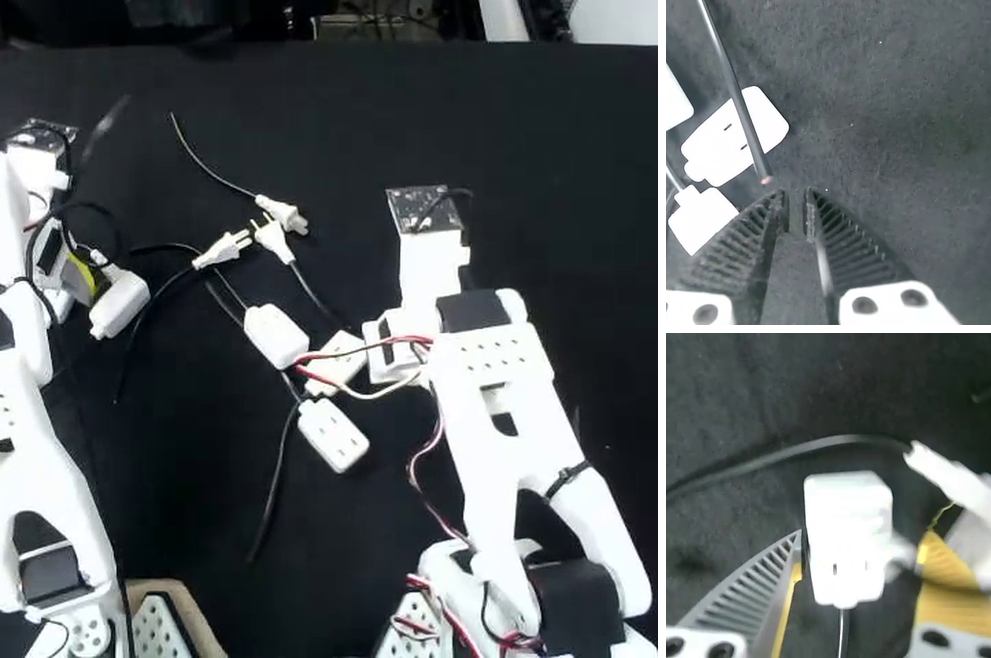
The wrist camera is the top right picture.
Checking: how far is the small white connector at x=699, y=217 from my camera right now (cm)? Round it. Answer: 16 centimeters
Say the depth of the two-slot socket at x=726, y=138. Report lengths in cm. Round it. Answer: 14 centimeters
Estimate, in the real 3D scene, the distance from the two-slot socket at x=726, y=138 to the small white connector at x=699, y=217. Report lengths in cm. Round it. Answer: 4 centimeters
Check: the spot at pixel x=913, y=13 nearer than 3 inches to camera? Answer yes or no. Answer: no
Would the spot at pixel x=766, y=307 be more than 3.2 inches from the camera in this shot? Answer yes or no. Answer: yes
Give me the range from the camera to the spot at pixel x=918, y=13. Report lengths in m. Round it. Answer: 0.15 meters
